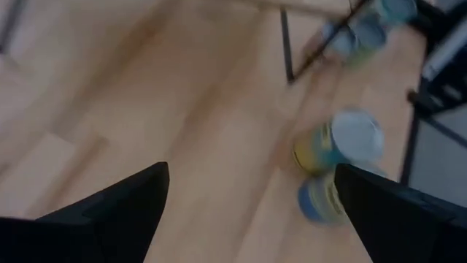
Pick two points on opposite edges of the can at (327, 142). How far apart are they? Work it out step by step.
Real span ~ 11.4 cm
Endpoints: (293, 151), (381, 130)
Span in pixels = sqrt((381 - 293)**2 + (151 - 130)**2) = 90 px
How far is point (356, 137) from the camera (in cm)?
26.6
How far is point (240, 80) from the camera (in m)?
0.366
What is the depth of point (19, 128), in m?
0.273
